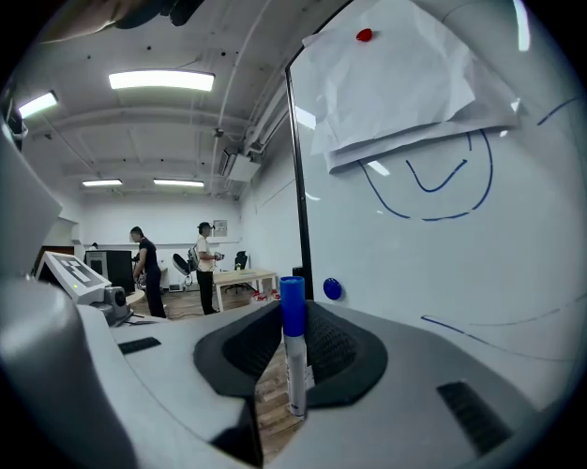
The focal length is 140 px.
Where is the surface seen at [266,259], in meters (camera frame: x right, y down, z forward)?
(-0.548, 0.521, 2.861)

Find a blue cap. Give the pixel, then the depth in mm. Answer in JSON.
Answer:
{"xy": [292, 307], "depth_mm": 96}

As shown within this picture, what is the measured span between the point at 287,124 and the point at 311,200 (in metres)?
2.62

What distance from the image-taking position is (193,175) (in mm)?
3275

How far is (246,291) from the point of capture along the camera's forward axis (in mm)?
3655

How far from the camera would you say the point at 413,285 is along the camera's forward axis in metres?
0.10

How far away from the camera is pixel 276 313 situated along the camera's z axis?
3.75 inches

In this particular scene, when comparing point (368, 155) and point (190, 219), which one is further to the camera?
point (190, 219)

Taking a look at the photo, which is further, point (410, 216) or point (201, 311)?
point (201, 311)

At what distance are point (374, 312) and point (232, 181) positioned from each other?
14.140ft

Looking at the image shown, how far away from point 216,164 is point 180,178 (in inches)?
47.98

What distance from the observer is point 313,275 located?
0.21 m

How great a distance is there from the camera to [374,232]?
0.13 m

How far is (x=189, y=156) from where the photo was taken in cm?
270.5

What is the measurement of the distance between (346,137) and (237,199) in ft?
15.87

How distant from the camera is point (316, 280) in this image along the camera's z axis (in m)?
0.21

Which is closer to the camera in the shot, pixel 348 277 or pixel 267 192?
pixel 348 277

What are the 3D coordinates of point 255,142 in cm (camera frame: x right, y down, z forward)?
(-61.3, -147.9, 200.4)
